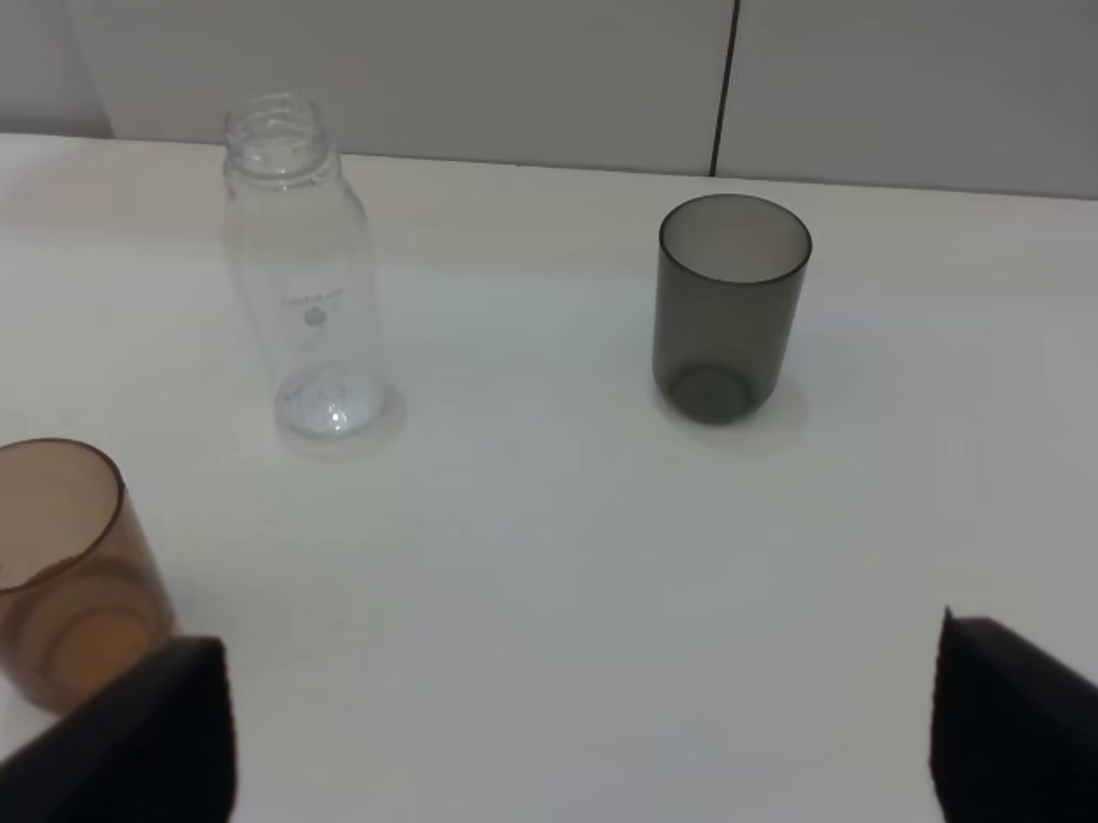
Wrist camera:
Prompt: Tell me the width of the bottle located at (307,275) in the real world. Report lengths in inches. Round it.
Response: I'd estimate 2 in.

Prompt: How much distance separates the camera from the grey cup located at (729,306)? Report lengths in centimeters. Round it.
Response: The camera is 48 cm from the grey cup located at (729,306).

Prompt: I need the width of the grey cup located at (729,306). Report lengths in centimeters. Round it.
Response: 6 cm

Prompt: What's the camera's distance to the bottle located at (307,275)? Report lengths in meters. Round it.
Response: Depth: 0.44 m.

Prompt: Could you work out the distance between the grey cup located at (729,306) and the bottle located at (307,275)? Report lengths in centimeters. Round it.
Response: 19 cm or so.

